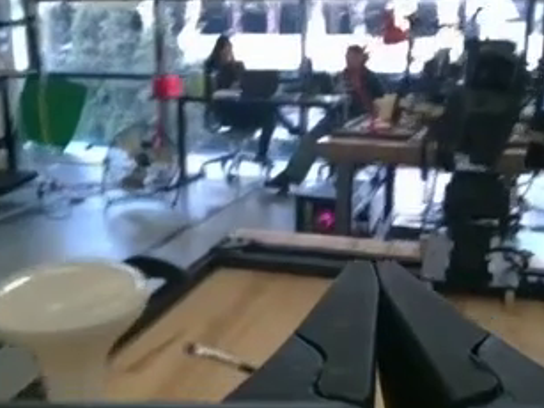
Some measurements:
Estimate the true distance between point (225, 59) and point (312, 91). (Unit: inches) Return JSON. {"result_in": 30}
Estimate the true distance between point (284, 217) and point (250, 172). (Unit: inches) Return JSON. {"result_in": 25}
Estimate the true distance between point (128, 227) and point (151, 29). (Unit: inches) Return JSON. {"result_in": 65}
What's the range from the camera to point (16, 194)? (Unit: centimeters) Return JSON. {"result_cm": 427}
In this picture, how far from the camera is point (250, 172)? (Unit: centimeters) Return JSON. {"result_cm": 437}
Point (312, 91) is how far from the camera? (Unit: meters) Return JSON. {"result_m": 4.12}
